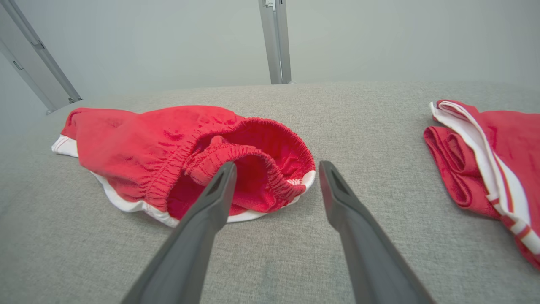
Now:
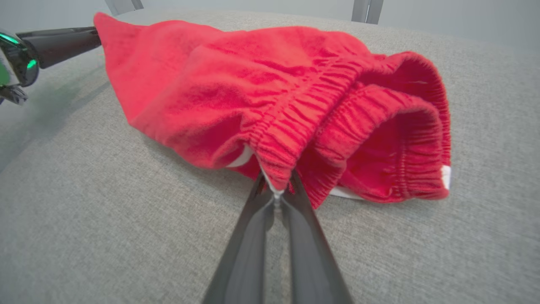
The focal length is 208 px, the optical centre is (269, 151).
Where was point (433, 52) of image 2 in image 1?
[318, 101]
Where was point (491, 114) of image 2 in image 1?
[355, 138]
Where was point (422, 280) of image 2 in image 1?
[321, 259]
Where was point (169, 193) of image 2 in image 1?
[138, 256]
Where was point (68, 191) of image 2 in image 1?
[47, 281]
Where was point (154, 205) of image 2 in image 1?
[127, 269]
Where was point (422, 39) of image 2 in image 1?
[311, 92]
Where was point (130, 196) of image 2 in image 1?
[105, 269]
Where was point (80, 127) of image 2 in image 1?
[46, 223]
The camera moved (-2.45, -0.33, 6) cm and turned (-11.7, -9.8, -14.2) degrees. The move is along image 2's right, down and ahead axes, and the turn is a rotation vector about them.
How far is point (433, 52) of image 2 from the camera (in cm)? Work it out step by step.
Same point in image 1: (318, 101)
Lens distortion: too large to triangulate
Depth ≈ 20.5 cm
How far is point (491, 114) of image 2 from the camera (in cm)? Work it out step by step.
Same point in image 1: (355, 138)
Lens distortion: too large to triangulate
Depth ≈ 14.4 cm
